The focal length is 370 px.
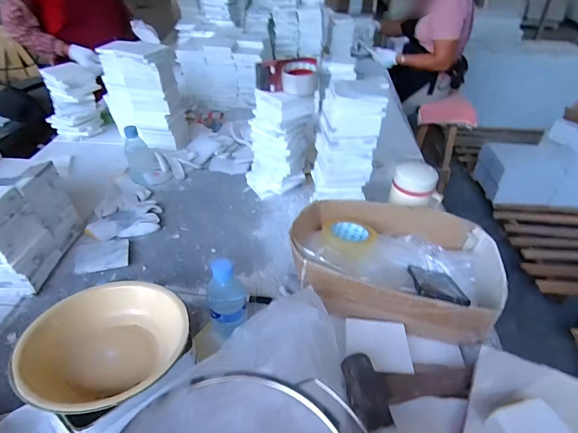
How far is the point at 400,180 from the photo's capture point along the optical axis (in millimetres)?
780

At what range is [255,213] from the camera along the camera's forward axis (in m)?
0.900

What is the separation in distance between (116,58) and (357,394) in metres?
0.974

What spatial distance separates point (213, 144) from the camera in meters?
1.086

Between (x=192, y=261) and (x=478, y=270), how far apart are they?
57.4cm

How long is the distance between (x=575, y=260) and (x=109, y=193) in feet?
6.851

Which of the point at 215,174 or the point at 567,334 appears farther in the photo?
the point at 567,334

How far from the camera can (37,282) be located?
68.1cm

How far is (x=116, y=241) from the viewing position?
31.11 inches

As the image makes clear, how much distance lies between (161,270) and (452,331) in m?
0.562

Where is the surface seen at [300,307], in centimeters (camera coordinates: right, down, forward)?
(1.7, 13.6, 54.6)

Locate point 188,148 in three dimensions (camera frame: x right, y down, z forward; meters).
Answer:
(-0.296, -0.201, 1.077)

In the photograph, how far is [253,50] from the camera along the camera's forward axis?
1.304 m

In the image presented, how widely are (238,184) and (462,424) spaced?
0.730 m

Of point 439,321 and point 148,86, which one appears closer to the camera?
point 439,321

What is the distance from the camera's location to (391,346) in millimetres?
591

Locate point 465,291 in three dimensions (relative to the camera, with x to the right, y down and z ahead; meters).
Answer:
(0.352, 0.150, 0.728)

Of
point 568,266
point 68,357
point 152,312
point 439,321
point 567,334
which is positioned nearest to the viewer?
point 68,357

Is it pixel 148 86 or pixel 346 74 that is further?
pixel 346 74

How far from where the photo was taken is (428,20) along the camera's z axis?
5.313ft

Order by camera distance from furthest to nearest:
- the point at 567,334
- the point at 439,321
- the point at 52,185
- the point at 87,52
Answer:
1. the point at 567,334
2. the point at 87,52
3. the point at 52,185
4. the point at 439,321

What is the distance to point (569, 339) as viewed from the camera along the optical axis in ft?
5.004

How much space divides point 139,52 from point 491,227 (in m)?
1.980
